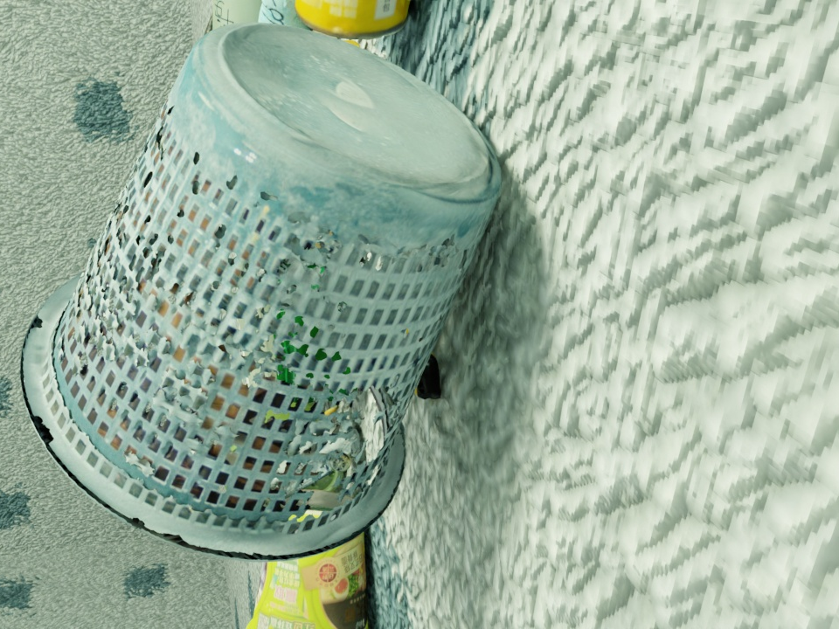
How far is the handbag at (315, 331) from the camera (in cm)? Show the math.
Endpoints: (315, 263), (315, 388)
Actual span ≈ 10.7 cm
Apparent span = 388 - 263 = 125 px
Focal length ≈ 800 px
Depth = focal length * actual span / apparent span = 800 * 10.7 / 125 = 68.5 cm
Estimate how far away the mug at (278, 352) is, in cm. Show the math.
Endpoints: (282, 307), (282, 385)
Actual span ≈ 7.8 cm
Apparent span = 385 - 307 = 78 px
Depth = focal length * actual span / apparent span = 800 * 7.8 / 78 = 80.0 cm
